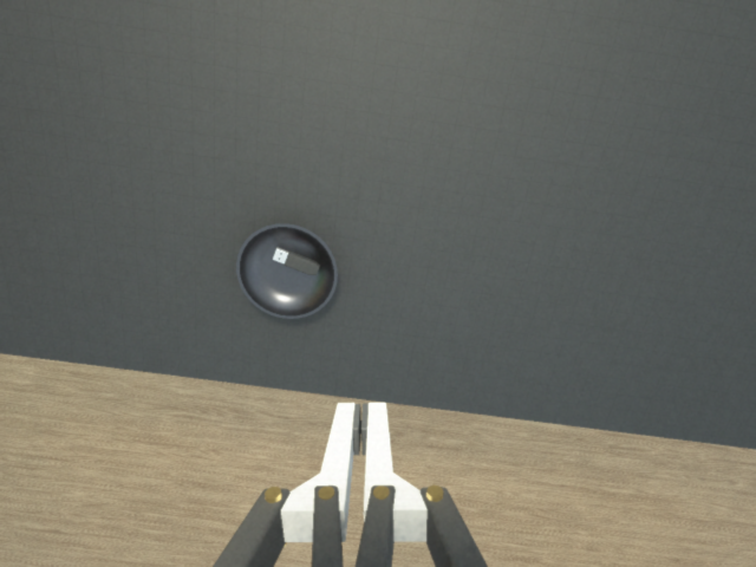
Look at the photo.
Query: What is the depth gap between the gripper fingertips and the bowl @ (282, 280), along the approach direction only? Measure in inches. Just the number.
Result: 11.0
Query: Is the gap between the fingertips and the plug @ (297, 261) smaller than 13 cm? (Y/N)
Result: N
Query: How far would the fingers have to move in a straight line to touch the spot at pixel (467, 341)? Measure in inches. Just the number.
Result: 12.6
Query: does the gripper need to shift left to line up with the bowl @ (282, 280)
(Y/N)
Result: Y
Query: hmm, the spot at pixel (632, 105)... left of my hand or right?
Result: right
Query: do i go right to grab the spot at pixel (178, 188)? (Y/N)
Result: N
